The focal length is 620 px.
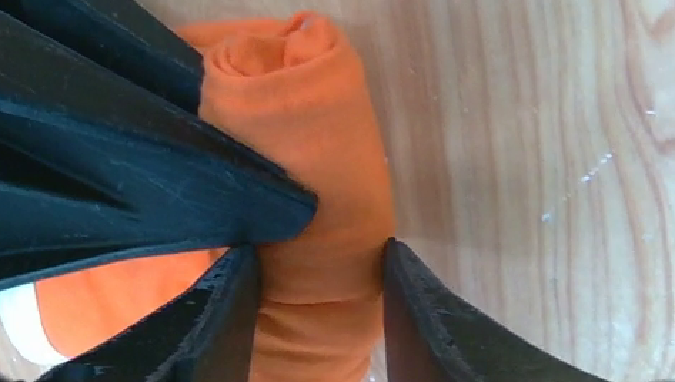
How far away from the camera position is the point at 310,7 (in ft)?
0.479

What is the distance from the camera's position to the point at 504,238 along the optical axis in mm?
149

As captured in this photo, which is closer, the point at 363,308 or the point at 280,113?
the point at 280,113

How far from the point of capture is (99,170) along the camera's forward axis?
0.122 metres

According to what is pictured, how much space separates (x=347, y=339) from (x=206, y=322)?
0.201ft

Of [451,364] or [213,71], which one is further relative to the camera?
[213,71]

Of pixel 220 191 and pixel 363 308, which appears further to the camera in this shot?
pixel 363 308

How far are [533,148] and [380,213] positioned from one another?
0.122 feet

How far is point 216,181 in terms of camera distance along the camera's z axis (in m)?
0.123

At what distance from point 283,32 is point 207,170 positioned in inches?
1.42

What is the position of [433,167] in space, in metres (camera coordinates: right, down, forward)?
(0.023, -0.006, 0.149)

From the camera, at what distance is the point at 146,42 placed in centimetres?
12.9

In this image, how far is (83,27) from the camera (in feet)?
0.412

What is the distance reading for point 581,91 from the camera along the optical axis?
0.130m

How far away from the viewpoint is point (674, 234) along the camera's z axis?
134 millimetres

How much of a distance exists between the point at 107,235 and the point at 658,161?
0.118 meters

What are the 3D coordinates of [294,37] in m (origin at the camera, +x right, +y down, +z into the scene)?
(-0.009, -0.032, 0.128)
